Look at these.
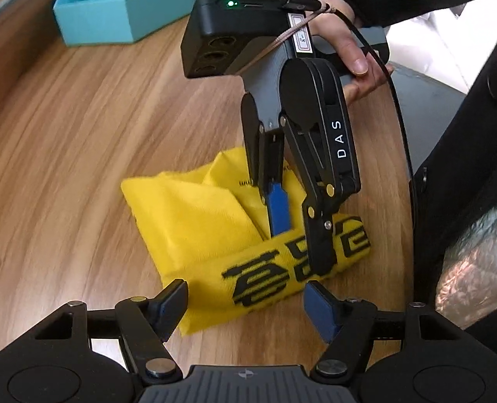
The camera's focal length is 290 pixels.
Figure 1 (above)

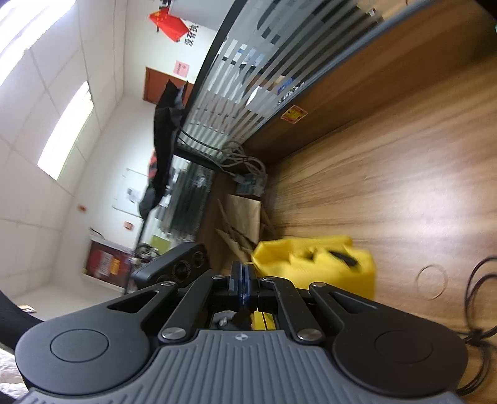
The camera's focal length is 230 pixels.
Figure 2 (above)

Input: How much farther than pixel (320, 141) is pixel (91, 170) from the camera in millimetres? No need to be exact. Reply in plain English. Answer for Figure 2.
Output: Along the depth axis, pixel (91, 170) lies beyond pixel (320, 141) by 2637 mm.
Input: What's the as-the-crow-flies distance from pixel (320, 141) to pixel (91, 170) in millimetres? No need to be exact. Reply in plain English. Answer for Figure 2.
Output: The 3D distance between pixel (320, 141) and pixel (91, 170) comes to 3807 mm.
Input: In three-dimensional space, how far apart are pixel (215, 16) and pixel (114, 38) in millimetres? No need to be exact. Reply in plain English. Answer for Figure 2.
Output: The direct distance between pixel (215, 16) and pixel (114, 38) works out to 1522 mm.
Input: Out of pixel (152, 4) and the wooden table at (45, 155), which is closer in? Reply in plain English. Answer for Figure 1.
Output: Looking at pixel (152, 4) and the wooden table at (45, 155), the camera sits closer to the wooden table at (45, 155).
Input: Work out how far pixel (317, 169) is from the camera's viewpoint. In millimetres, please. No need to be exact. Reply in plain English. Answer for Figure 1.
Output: In camera coordinates, pixel (317, 169) has a depth of 159 mm.
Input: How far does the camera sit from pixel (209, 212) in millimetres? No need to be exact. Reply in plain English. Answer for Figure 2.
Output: From where the picture was taken, pixel (209, 212) is about 911 mm away.
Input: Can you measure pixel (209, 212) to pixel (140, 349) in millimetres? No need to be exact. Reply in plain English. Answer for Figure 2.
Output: The vector from pixel (209, 212) to pixel (140, 349) has a length of 871 mm.
